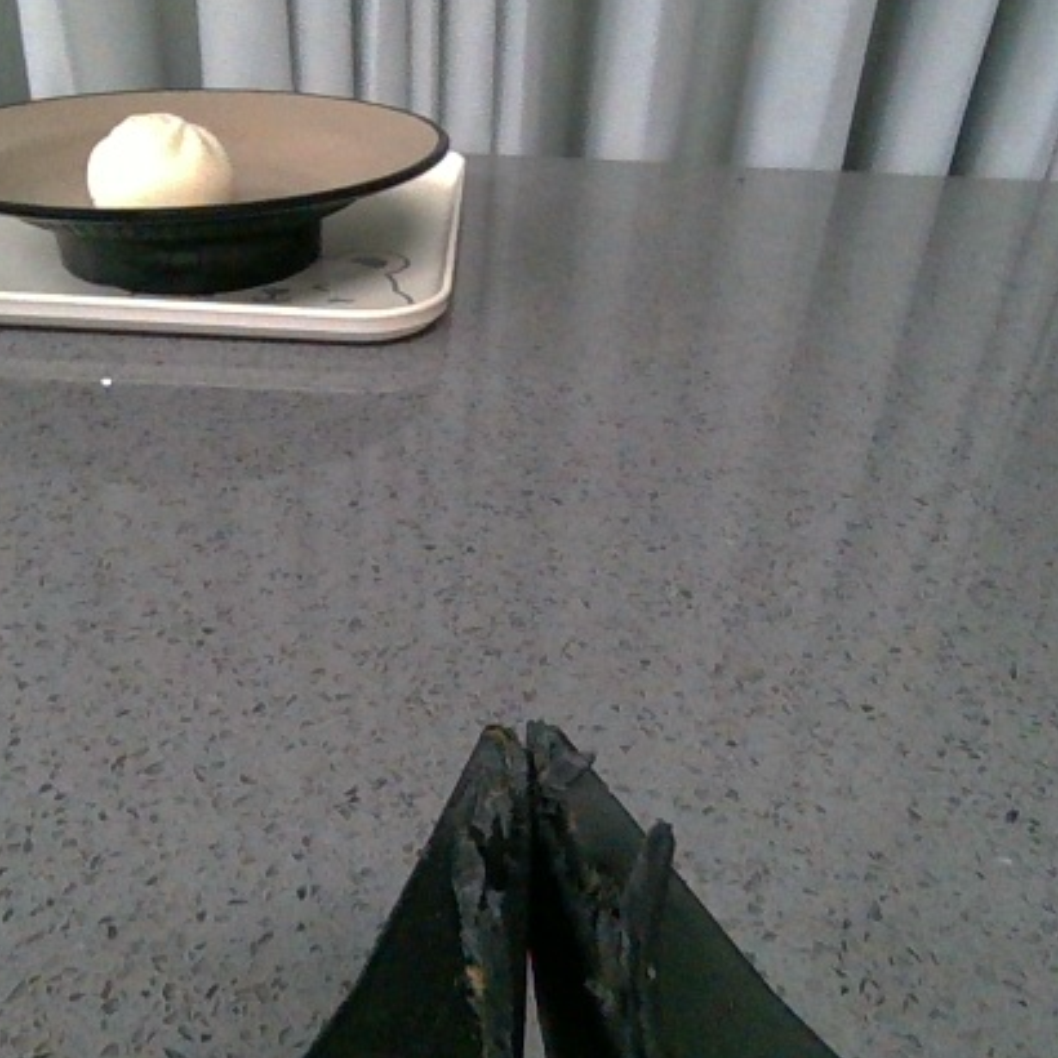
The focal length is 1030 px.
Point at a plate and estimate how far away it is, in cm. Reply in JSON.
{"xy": [305, 153], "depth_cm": 48.9}
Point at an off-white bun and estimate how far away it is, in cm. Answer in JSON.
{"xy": [158, 158], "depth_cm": 39.4}
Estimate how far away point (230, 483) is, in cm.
29.8
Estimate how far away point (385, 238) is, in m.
0.47
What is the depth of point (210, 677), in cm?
22.5
